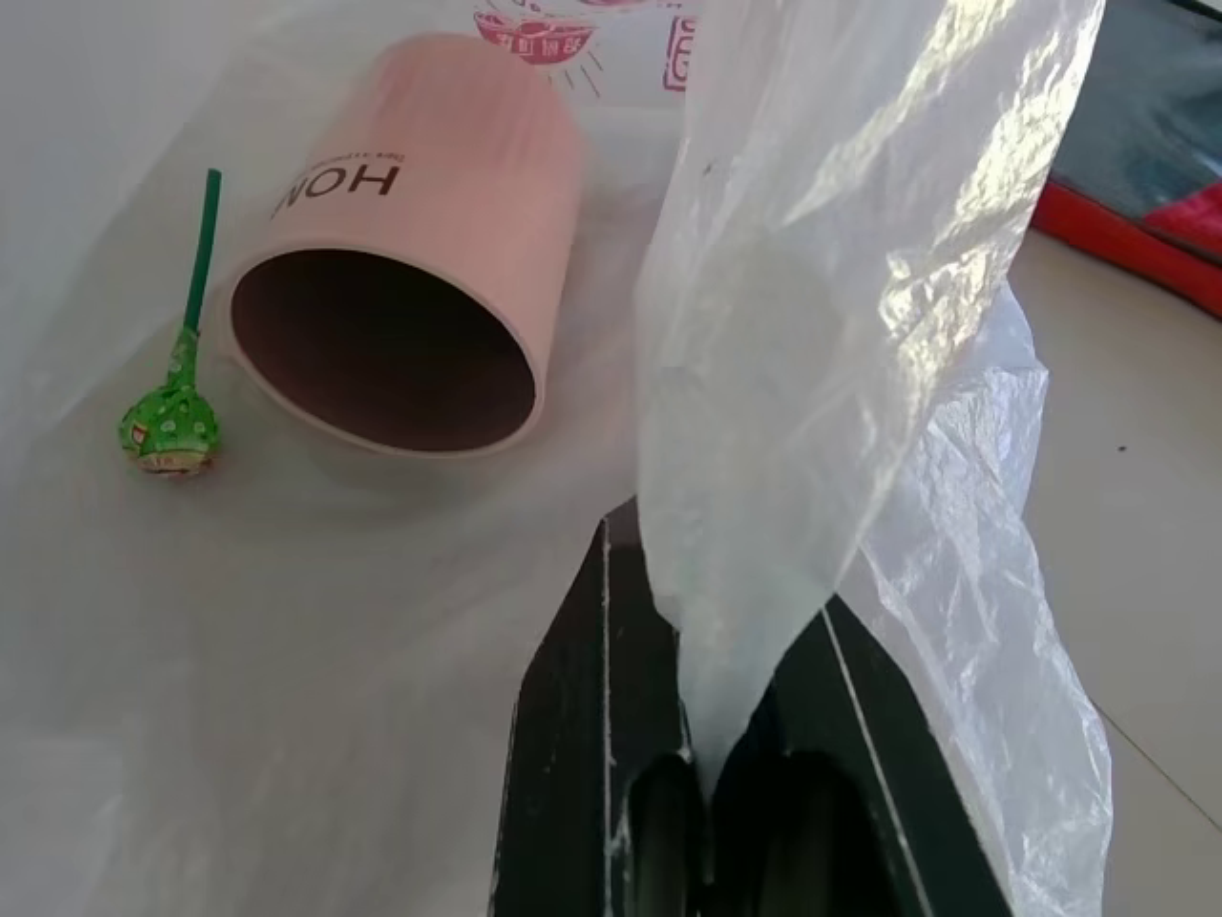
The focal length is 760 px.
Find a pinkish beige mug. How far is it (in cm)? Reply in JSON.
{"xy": [447, 239], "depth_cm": 16.3}
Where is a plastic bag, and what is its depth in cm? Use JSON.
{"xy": [214, 736], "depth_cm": 17.3}
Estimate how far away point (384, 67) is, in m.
0.20
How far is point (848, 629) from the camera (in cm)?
6.6
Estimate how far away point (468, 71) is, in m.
0.20
